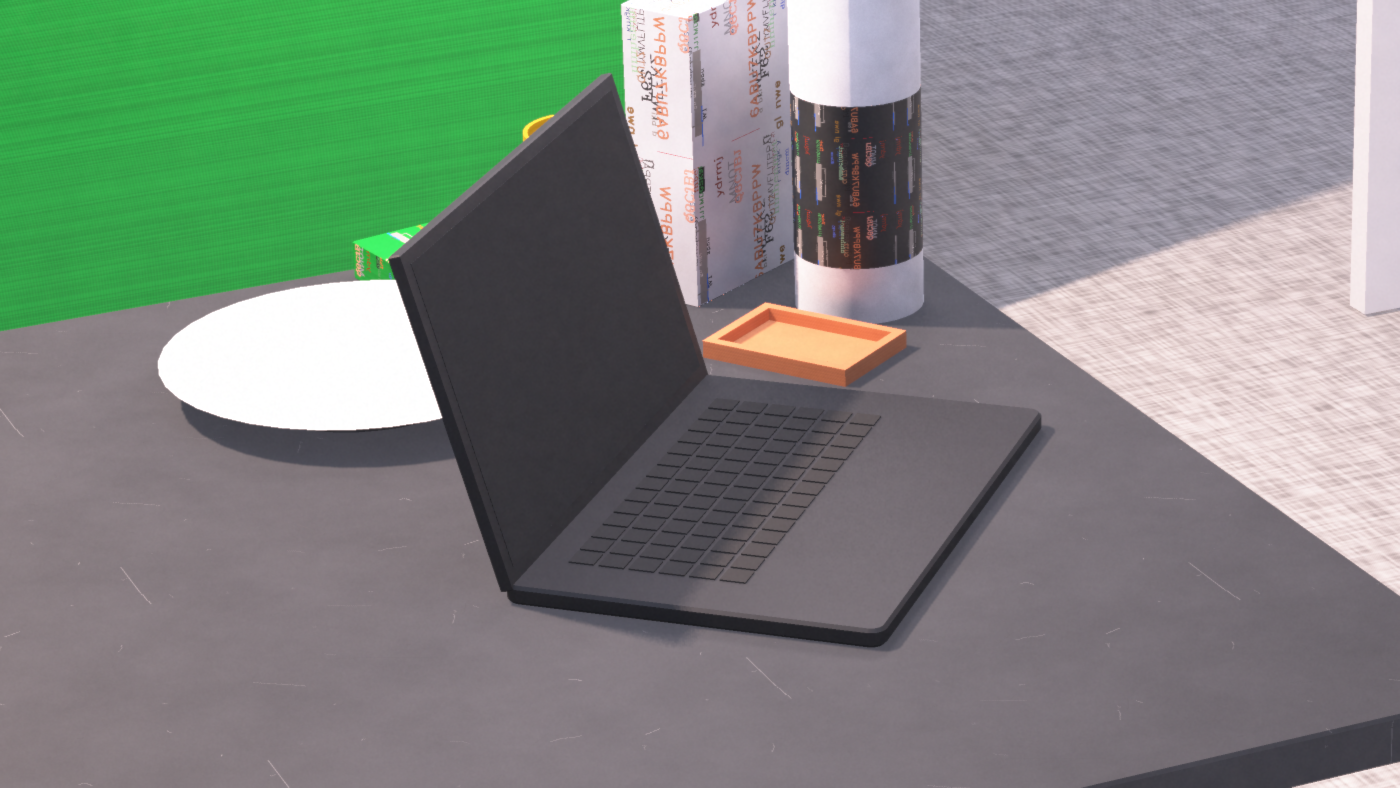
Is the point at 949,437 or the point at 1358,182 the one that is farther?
the point at 1358,182

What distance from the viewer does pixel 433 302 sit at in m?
2.605

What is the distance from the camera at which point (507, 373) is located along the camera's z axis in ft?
8.774

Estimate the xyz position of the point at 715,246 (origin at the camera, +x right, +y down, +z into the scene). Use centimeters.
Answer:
(1.1, -10.1, 307.9)

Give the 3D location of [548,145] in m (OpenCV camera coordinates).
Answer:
(-0.093, -0.153, 2.775)

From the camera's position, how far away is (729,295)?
121.93 inches

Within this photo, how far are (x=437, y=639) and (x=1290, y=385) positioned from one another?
7.092ft

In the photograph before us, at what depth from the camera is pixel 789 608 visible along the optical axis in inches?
102.15

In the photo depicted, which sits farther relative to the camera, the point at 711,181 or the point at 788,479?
the point at 711,181

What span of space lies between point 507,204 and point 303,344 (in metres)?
0.357

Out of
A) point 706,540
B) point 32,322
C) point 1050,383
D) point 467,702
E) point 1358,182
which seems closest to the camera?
point 467,702

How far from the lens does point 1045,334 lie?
15.655ft

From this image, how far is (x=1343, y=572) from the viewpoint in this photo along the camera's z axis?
2644mm

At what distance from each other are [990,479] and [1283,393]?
188.8cm

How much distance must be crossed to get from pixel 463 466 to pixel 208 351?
0.425m

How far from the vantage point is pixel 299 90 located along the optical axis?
11.442ft

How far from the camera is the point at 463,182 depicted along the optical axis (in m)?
3.570
